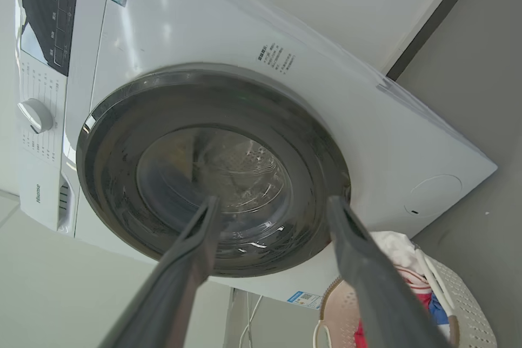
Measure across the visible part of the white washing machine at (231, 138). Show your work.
Actual size ≈ 81.6 cm
Endpoints: (20, 80), (456, 201)
Size in the image = sqrt((456 - 20)^2 + (201 - 80)^2) = 452 px
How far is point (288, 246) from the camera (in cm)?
57.3
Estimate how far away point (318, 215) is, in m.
0.503
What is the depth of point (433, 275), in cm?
39.3
